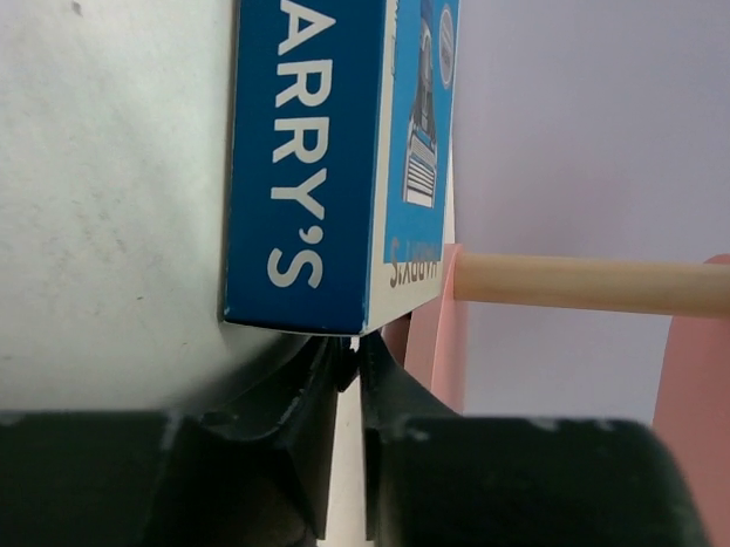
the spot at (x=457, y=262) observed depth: 279 millimetres
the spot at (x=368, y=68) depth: 94 millimetres
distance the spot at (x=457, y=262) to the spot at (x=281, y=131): 195 millimetres
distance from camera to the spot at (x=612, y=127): 398 millimetres
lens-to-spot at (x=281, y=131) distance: 100 millimetres
